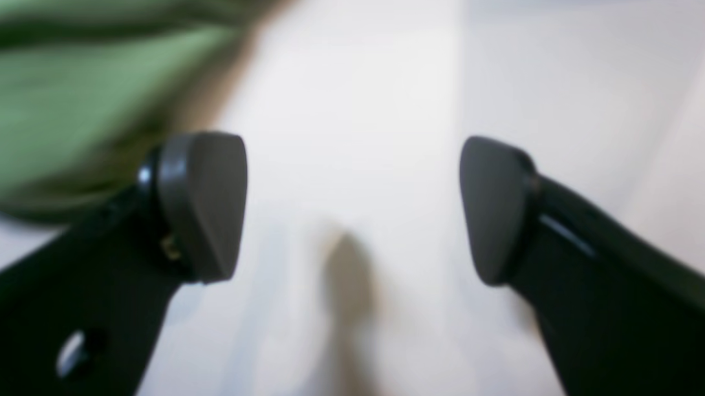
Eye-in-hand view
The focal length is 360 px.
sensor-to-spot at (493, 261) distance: 8.2 cm
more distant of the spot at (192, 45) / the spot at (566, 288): the spot at (192, 45)
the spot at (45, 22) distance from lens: 14.4 cm
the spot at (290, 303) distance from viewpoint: 15.8 cm
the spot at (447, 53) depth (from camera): 17.5 cm
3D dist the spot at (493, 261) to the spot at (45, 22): 19.4 cm
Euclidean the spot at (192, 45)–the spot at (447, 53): 12.0 cm
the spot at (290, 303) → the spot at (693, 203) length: 22.4 cm
